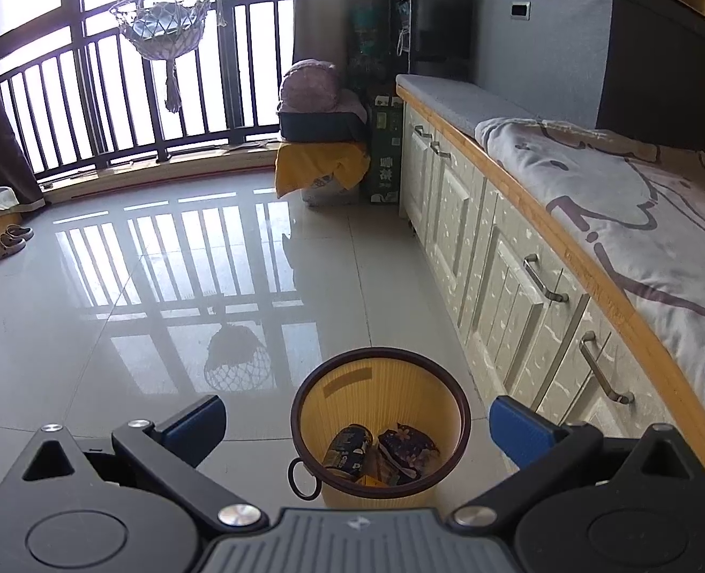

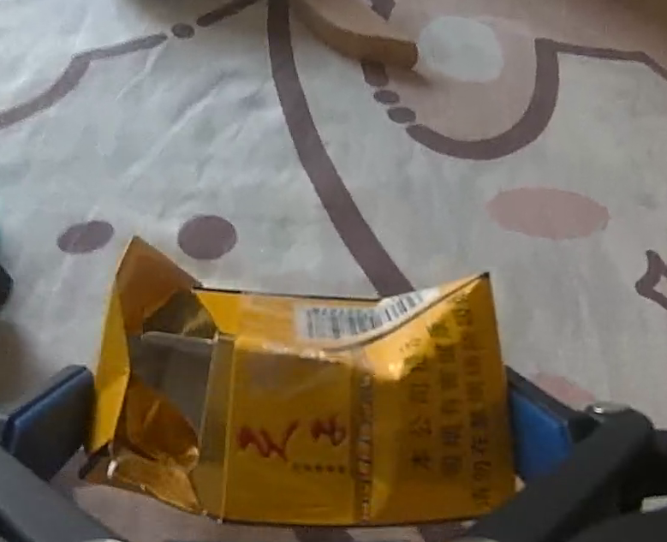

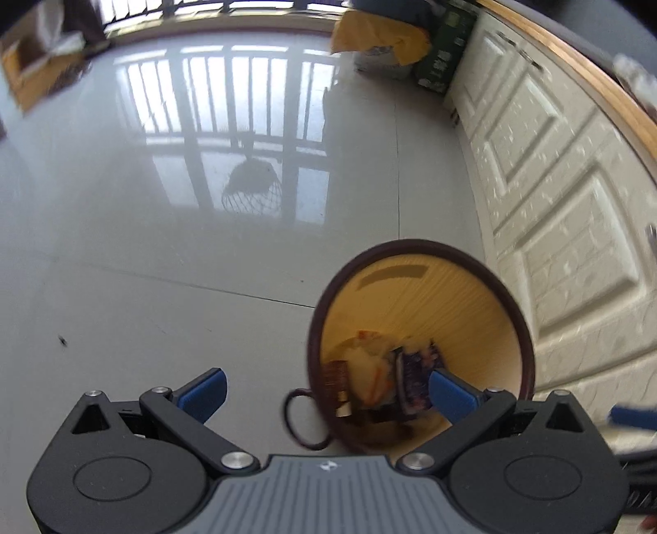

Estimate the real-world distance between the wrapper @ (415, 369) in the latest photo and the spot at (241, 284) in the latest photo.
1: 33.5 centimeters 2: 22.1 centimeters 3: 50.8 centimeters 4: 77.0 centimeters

1

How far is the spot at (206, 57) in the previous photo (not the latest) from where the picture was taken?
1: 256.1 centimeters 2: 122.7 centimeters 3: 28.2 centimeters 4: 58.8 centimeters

3

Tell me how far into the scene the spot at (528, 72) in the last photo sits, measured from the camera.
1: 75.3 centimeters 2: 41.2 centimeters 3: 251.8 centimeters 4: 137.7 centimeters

2

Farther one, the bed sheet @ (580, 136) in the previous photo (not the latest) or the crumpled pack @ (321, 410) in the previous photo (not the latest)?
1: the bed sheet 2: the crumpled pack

1

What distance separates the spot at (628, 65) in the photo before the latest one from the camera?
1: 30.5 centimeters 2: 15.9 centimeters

1

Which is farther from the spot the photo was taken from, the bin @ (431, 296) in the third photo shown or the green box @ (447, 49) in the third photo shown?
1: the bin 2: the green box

2

